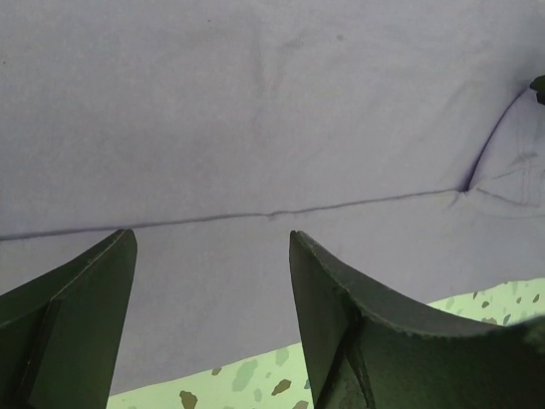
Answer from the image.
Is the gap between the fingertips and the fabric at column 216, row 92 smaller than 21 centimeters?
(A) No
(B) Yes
B
